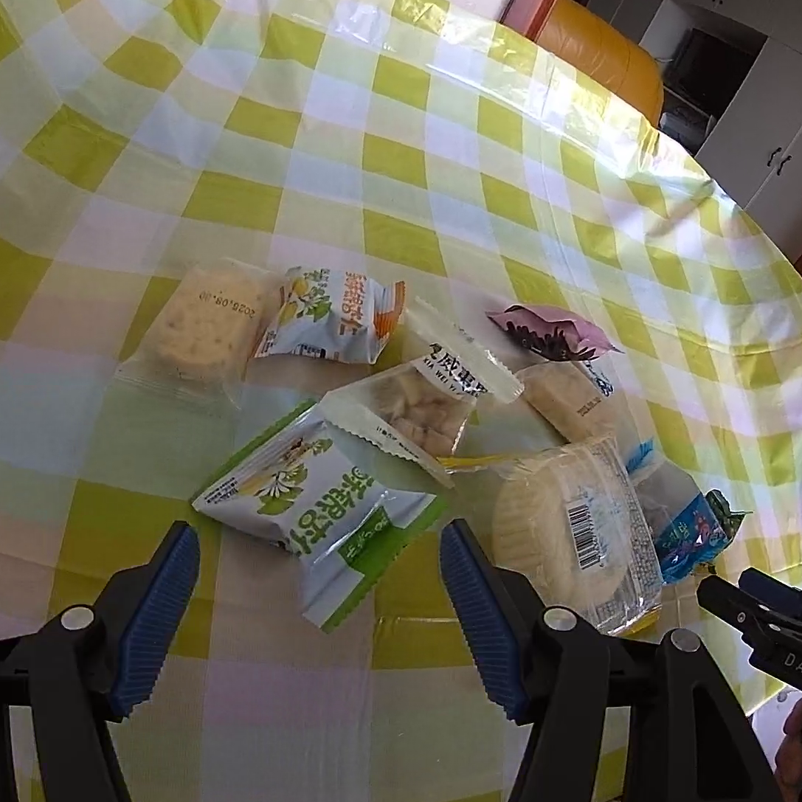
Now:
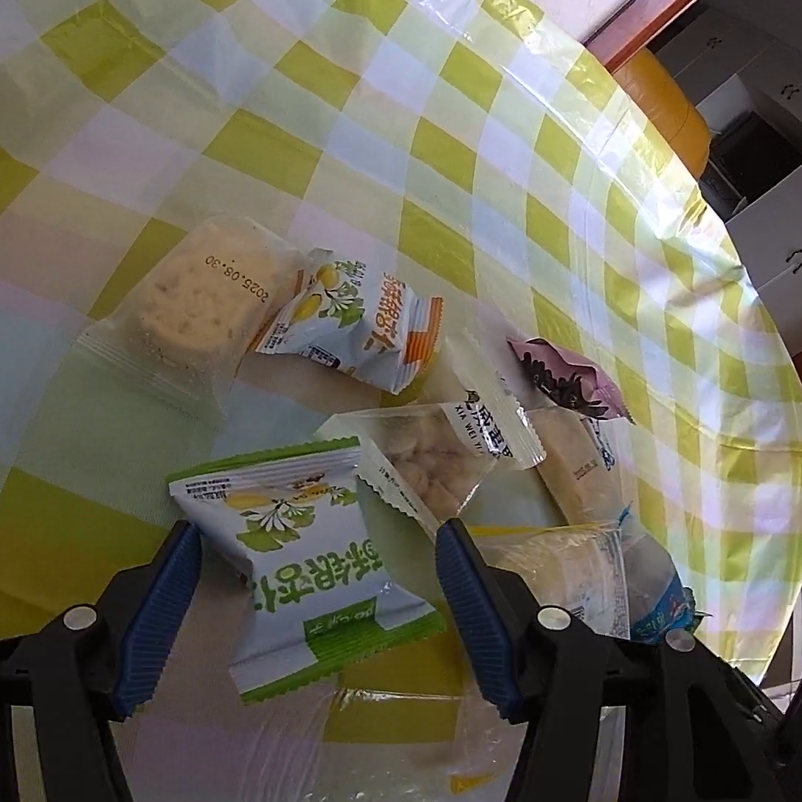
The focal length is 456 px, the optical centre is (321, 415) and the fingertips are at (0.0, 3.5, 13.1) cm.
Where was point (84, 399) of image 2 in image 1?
[126, 419]
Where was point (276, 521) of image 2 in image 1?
[280, 487]
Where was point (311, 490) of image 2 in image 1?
[297, 453]
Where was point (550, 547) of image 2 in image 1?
[543, 459]
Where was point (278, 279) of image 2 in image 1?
[262, 298]
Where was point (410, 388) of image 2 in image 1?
[384, 355]
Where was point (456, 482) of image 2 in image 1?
[446, 425]
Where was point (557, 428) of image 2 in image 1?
[554, 379]
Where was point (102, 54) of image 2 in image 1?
[78, 153]
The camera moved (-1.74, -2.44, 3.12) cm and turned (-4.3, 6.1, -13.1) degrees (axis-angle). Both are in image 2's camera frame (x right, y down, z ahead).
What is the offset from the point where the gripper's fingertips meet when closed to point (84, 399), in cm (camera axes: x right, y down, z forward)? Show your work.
Same point in image 1: (126, 419)
Lens distortion: significant, but it mostly cancels in the depth
Corrected for the turn = (126, 419) rotated by (4.3, -6.1, 13.1) degrees = (73, 332)
Disparity in y = 332 − 399 = -67 px
Pixels from centre = 332 − 415 = -83 px
Depth = (focal length × move down − pixels from centre × move ahead) ÷ disparity = (456 × (-2.44) − (-83) × 3.12) ÷ (-67) = (-1112.64 − (-258.96)) ÷ (-67) = -853.68 ÷ (-67) = 12.7 cm
Right of the camera ≈ -7.3 cm
Down from the camera ≈ -0.5 cm
Offset = (right, down, depth) − fingertips = (-7.3, -0.5, 12.7) − (0.0, 3.5, 13.1) = (-7.3, -4.0, -0.4) cm
Between the fingers? no
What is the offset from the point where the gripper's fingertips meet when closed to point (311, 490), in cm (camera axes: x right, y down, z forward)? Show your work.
Same point in image 1: (297, 453)
Lens distortion: small
Corrected for the turn = (297, 453) rotated by (4.3, -6.1, 13.1) degrees = (244, 407)
Disparity in y = 407 − 490 = -83 px
Pixels from centre = 407 − 415 = -8 px
Depth = (focal length × move down − pixels from centre × move ahead) ÷ disparity = (456 × (-2.44) − (-8) × 3.12) ÷ (-83) = (-1112.64 − (-24.96)) ÷ (-83) = -1087.68 ÷ (-83) = 13.1 cm
Right of the camera = (x − centre x) × depth ÷ focal length = (311 − 321) × 13.1 ÷ 456 = -0.3 cm
Down from the camera = (y − centre y) × depth ÷ focal length = (490 − 415) × 13.1 ÷ 456 = 2.2 cm
Offset = (right, down, depth) − fingertips = (-0.3, 2.2, 13.1) − (0.0, 3.5, 13.1) = (-0.3, -1.3, 0.0) cm
Between the fingers? maybe
